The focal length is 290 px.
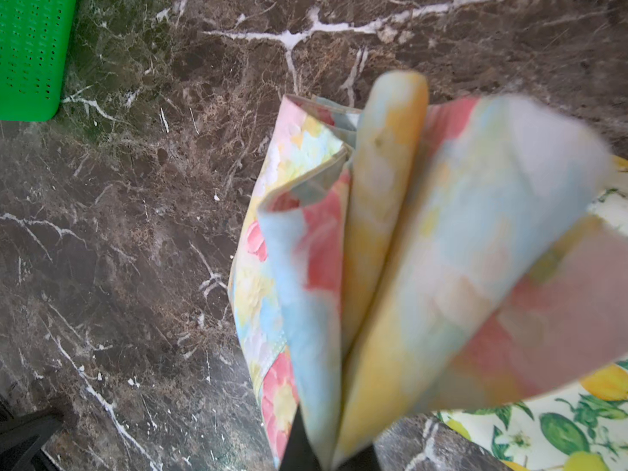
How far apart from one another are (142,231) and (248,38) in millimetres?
228

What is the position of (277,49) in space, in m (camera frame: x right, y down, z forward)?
(-0.031, -0.152, 0.252)

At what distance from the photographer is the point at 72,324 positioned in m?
0.420

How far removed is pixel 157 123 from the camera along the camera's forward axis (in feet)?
1.057

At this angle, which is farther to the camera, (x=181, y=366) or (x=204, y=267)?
(x=181, y=366)

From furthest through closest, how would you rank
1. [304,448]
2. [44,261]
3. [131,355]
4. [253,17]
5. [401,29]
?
[44,261], [131,355], [253,17], [401,29], [304,448]

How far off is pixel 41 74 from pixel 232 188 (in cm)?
28.7

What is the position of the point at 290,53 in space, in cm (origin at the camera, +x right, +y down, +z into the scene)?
(-1.9, -14.6, 24.7)

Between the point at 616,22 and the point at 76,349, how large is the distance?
0.624 meters

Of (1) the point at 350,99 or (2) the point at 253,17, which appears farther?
(2) the point at 253,17

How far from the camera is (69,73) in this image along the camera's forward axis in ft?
1.257

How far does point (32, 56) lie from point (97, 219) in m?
0.181

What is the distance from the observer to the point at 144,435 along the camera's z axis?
368 millimetres

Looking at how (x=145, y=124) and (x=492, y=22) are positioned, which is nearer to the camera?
(x=492, y=22)

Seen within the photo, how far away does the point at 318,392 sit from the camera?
6.9cm

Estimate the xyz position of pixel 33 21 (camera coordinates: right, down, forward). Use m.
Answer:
(-0.304, -0.219, 0.331)

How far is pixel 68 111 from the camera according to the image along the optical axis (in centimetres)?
38.9

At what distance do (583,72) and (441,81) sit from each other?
81 millimetres

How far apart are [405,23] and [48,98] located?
1.414 feet

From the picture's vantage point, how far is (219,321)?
0.302 meters

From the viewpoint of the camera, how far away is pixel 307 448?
0.218ft

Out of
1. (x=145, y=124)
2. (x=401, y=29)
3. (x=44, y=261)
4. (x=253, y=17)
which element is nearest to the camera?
(x=401, y=29)

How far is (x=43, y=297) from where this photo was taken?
0.447 m
